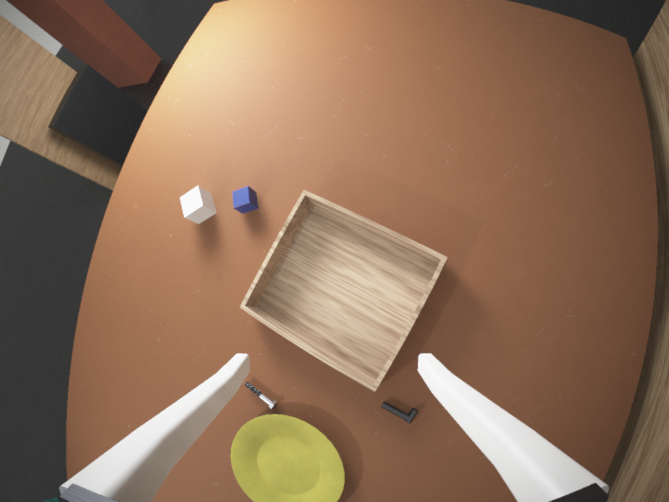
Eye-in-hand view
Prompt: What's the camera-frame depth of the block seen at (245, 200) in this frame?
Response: 46.4 cm

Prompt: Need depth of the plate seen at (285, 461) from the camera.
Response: 39.3 cm

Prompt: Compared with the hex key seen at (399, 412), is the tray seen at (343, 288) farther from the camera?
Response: yes

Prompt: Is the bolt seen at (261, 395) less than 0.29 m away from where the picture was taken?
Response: no

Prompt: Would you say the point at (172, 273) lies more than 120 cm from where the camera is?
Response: no

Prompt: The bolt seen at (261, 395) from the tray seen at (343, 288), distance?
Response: 19.0 cm

